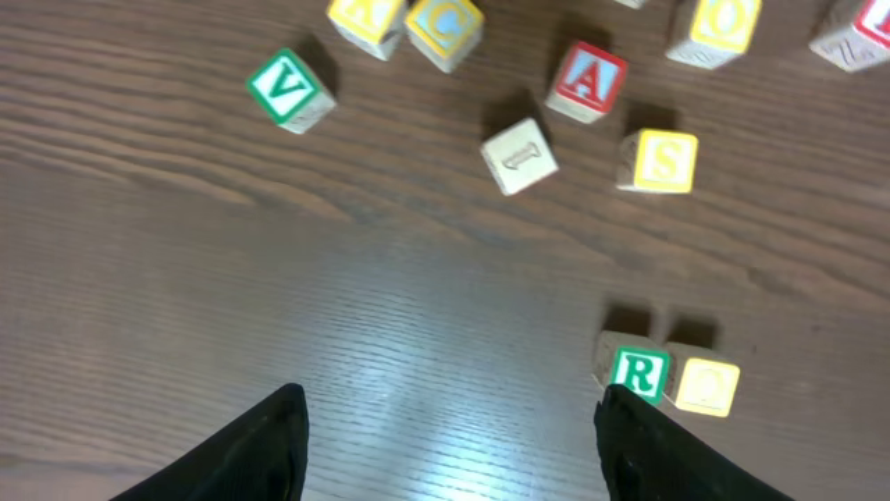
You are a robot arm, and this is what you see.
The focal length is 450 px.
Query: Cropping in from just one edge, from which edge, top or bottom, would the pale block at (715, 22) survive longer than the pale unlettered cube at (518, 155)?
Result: bottom
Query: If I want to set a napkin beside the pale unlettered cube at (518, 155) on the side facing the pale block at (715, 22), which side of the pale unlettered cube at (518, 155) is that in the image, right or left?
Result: right
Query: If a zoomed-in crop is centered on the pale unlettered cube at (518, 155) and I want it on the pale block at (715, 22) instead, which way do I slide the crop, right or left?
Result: right
